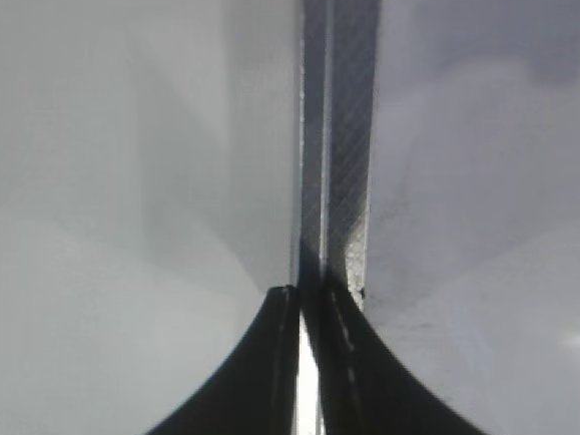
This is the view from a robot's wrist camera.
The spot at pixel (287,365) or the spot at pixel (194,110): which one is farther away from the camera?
the spot at pixel (194,110)
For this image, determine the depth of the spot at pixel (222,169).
about 0.115 meters
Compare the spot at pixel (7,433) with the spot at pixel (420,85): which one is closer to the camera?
the spot at pixel (420,85)
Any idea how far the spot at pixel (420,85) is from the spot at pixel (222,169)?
about 0.048 meters
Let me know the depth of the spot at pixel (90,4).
about 0.101 meters
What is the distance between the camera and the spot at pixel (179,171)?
about 0.115 meters
